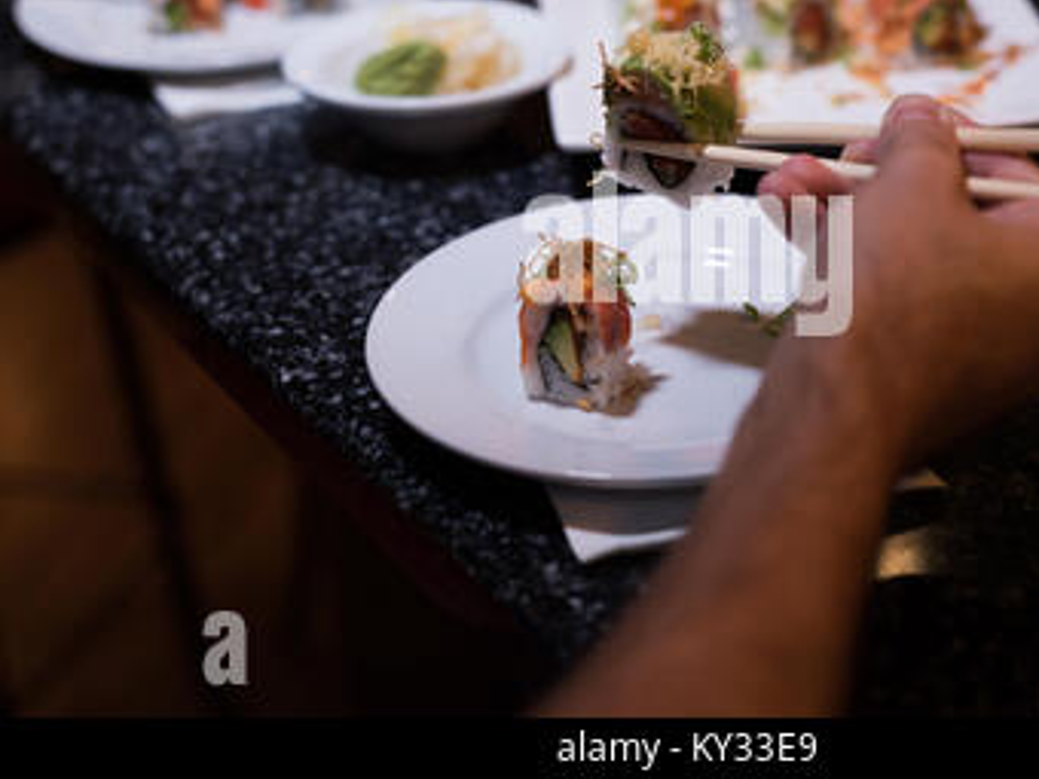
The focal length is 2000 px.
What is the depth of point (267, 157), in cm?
88.2
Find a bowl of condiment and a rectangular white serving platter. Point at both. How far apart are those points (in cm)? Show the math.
Bowl of condiment: pixel (429, 68), depth ≈ 86.9 cm
Rectangular white serving platter: pixel (814, 90), depth ≈ 91.3 cm
Difference in the image plane ≈ 17.0 cm
Depth difference = 91.3 - 86.9 = 4.4 cm
Total distance = sqrt(difference in the image plane^2 + depth difference^2) = sqrt(17.0^2 + 4.4^2) = 17.6 cm
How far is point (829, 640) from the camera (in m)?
0.556
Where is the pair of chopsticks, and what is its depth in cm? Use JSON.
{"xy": [1028, 142], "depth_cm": 63.1}
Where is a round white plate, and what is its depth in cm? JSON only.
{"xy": [670, 340], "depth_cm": 71.1}
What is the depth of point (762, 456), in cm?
57.8
